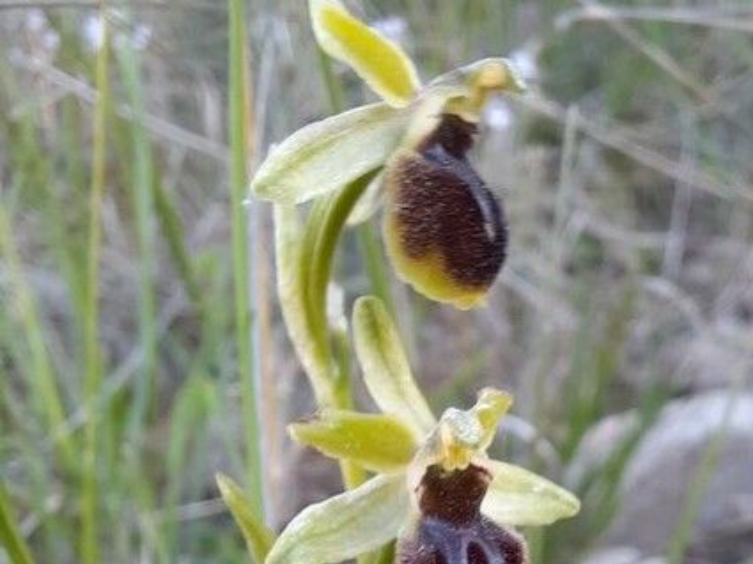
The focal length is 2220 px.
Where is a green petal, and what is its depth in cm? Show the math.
Location: (328, 153)
Edges: (252, 190), (403, 117)
Apparent span = √((403 - 252)² + (190 - 117)²) = 168 px
Actual span ≈ 1.0 cm
Distance from the camera = focal length · actual span / apparent span = 2220 · 1.0 / 168 = 13.2 cm
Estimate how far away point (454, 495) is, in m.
0.143
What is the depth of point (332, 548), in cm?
13.9
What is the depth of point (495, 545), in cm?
14.1
